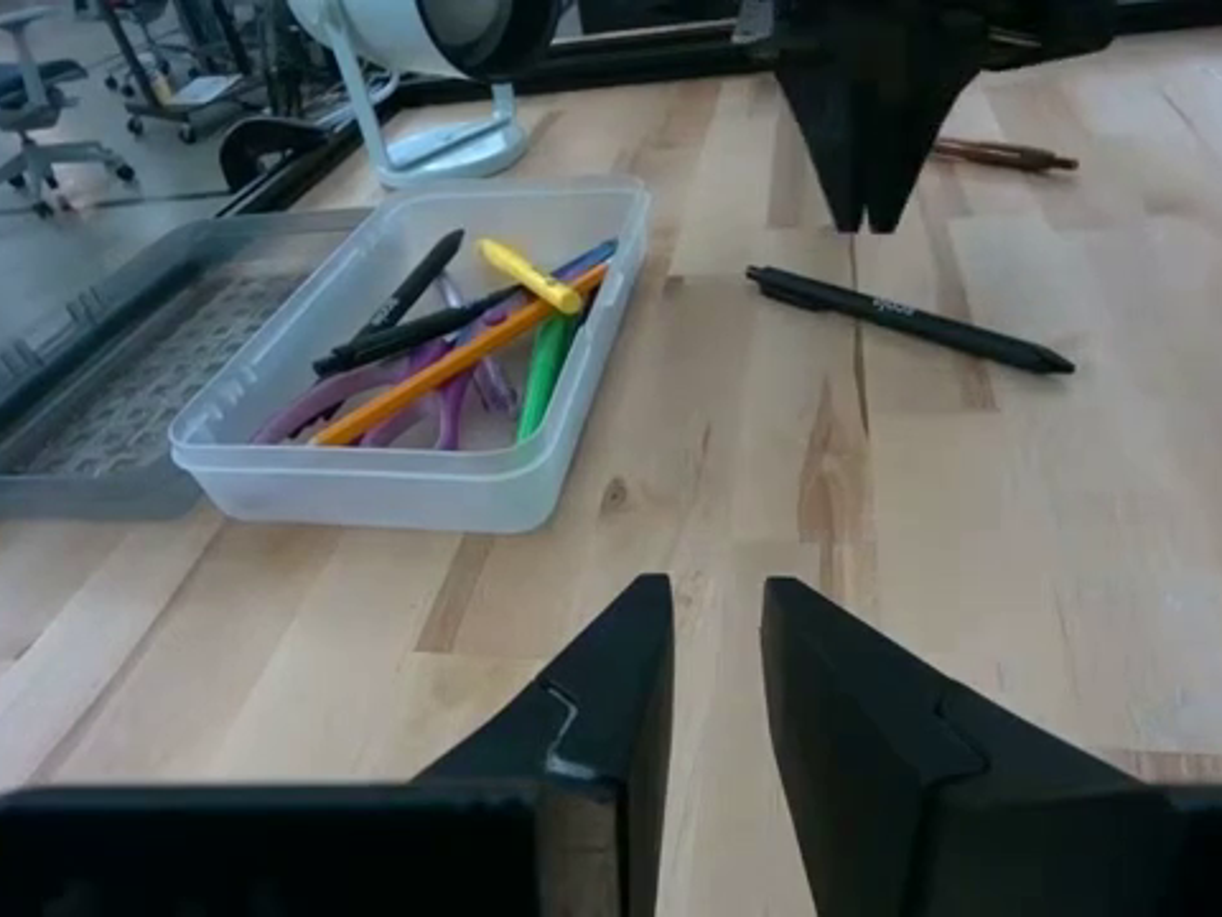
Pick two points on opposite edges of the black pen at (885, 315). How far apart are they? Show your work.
Actual size ≈ 13.9 cm
Edge pixels: (750, 277), (1073, 369)
Apparent size = √((1073 − 750)² + (369 − 277)²) = 336 px
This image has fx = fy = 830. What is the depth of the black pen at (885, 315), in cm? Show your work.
Distance = focal length × actual size / apparent size = 830 × 13.9 / 336 = 34.3 cm
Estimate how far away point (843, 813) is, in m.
0.075
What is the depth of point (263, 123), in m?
0.565
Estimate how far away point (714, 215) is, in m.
0.436
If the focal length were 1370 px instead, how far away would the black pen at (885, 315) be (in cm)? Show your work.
Distance = focal length × actual size / apparent size = 1370 × 13.9 / 336 = 56.7 cm
